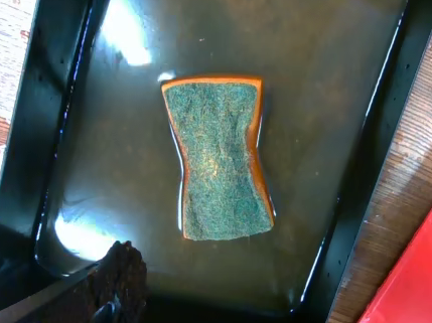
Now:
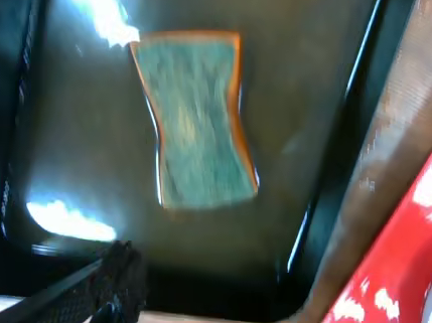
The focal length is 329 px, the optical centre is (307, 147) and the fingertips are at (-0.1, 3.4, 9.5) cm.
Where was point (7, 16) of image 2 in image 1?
[57, 64]
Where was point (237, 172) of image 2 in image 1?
[255, 207]
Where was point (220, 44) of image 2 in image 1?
[243, 88]
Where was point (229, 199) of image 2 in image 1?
[246, 233]
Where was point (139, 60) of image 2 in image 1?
[169, 102]
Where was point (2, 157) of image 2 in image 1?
[41, 187]
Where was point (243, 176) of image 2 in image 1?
[260, 211]
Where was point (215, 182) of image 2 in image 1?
[234, 216]
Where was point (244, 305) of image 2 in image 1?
out of view
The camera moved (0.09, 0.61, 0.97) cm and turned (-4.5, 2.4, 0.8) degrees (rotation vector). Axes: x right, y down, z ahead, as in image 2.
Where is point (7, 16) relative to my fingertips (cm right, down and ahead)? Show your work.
Same point in image 1: (57, 64)
Lens distortion: small
Without the rotation = (57, 64) rotated by (4.5, -2.4, -0.8) degrees = (27, 36)
Shift in x = 27 - 7 = 20 px
Pixels from centre = 27 - 307 = -280 px
Depth = (focal length * move right - pixels from centre * move ahead) / shift = (329 * 0.09 - (-280) * 0.97) / 20 = (29.61 - (-271.6)) / 20 = 301.21 / 20 = 15.1 cm
Right of the camera ≈ -14.0 cm
Down from the camera ≈ -6.1 cm
Offset = (right, down, depth) - fingertips = (-14.0, -6.1, 15.1) - (-0.1, 3.4, 9.5) = (-13.9, -9.5, 5.6) cm
Would the fingertips close on that exact spot? no
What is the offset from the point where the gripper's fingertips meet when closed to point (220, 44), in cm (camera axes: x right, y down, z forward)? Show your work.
Same point in image 1: (243, 88)
Lens distortion: small
Without the rotation = (243, 88) rotated by (4.5, -2.4, -0.8) degrees = (226, 61)
Shift in y = 61 - 44 = 17 px
Pixels from centre = 61 - 147 = -86 px
Depth = (focal length * move down - pixels from centre * move ahead) / shift = (329 * 0.61 - (-86) * 0.97) / 17 = (200.69 - (-83.42)) / 17 = 284.11 / 17 = 16.7 cm
Right of the camera = (x - centre x) * depth / focal length = (220 - 307) * 16.7 / 329 = -4.4 cm
Down from the camera = (y - centre y) * depth / focal length = (44 - 147) * 16.7 / 329 = -5.2 cm
Offset = (right, down, depth) - fingertips = (-4.4, -5.2, 16.7) - (-0.1, 3.4, 9.5) = (-4.3, -8.6, 7.2) cm
Would the fingertips close on that exact spot? no
